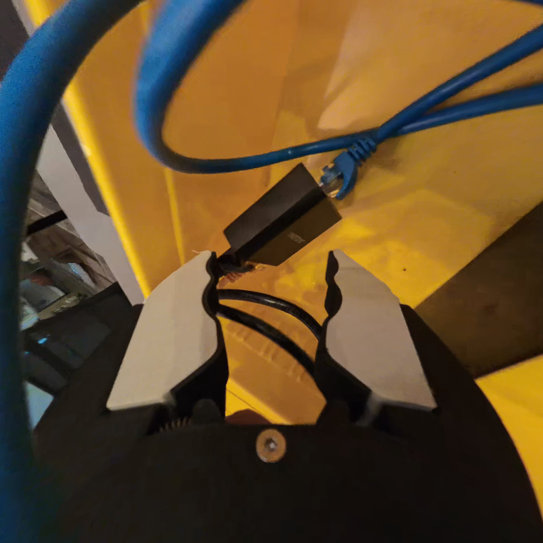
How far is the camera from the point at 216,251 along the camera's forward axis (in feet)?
0.564

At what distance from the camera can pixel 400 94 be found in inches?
4.36

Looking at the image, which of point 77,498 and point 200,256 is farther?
point 200,256

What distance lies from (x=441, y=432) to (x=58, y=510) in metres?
0.073

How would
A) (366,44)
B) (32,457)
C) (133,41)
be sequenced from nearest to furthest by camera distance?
(32,457), (133,41), (366,44)

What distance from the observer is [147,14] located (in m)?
0.071

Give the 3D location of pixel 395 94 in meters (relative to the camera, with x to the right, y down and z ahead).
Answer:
(0.055, -0.080, 0.112)

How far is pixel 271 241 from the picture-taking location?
0.408 ft

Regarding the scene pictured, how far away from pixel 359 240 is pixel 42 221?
172.2 cm

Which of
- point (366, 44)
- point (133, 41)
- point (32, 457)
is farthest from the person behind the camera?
point (366, 44)

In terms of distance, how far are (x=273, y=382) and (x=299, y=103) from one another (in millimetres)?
168

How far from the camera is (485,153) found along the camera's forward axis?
107 mm

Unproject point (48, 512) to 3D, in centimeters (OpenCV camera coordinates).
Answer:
(-3.4, 3.7, 3.8)

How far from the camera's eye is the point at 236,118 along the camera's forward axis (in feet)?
0.391

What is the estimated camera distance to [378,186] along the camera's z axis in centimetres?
13.7

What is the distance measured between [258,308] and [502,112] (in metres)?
0.173

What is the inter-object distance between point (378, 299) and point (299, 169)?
65mm

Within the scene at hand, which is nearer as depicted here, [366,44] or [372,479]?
[372,479]

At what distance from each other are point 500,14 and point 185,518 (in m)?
0.163

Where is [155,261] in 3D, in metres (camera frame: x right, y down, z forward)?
(-0.062, -0.005, 0.133)

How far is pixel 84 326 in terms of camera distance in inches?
35.46

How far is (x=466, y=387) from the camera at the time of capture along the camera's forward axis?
0.206ft

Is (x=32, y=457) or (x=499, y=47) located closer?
(x=32, y=457)
